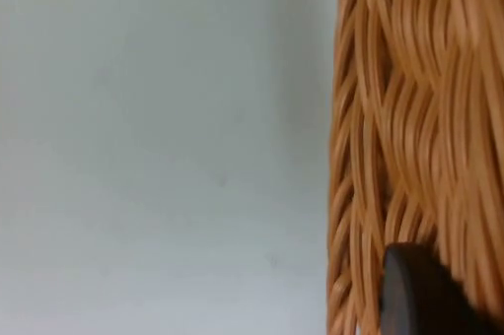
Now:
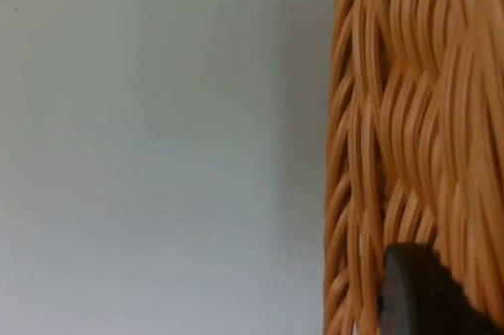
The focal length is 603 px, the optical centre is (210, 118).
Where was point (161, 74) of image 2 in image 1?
out of view
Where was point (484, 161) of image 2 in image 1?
moved
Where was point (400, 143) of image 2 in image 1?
moved
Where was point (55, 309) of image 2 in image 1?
out of view
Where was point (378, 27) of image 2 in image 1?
moved
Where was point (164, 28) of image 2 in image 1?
out of view
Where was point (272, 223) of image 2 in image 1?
out of view
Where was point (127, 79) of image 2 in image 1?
out of view
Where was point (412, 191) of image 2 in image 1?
moved
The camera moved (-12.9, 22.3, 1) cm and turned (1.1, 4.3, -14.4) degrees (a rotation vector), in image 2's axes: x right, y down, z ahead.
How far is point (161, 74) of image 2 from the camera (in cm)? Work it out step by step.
In image 1: out of view, so can't triangulate
Depth by eye ~ 29.4 cm
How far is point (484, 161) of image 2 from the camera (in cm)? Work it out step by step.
In image 1: it moved, so can't triangulate
Depth by eye ~ 9.3 cm
